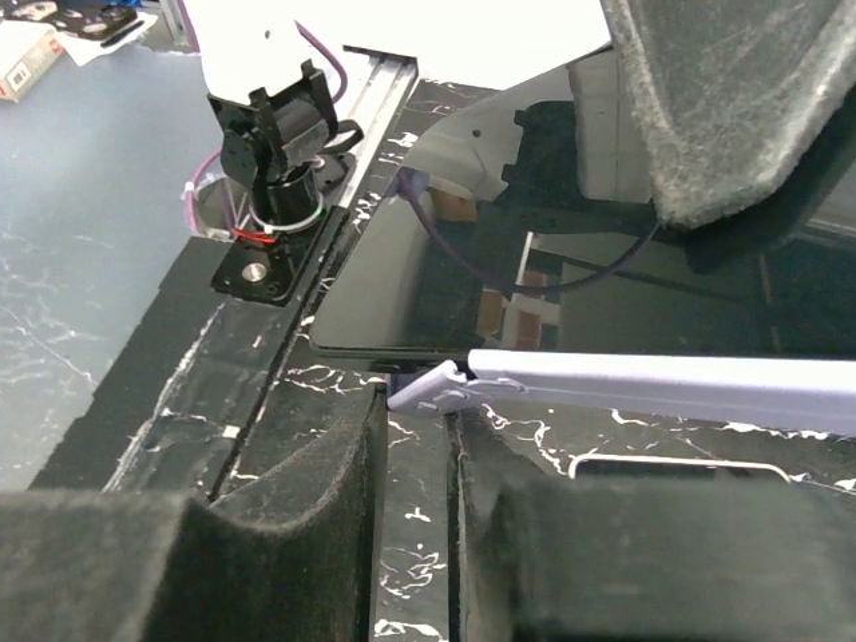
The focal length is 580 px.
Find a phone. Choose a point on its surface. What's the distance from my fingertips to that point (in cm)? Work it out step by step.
Where the fingertips would meet: at (417, 395), depth ~ 14.9 cm
Phone: at (629, 462), depth ~ 40.4 cm
Ahead = object depth - fingertip depth = 40.4 - 14.9 = 25.5 cm
Right of the fingertips ~ 13.4 cm
Down from the fingertips ~ 7.7 cm
Total distance = sqrt(ahead**2 + right**2 + down**2) = sqrt(25.5**2 + 13.4**2 + 7.7**2) = 29.8 cm
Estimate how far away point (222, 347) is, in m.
0.457
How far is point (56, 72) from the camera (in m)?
0.678
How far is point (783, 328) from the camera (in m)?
0.056
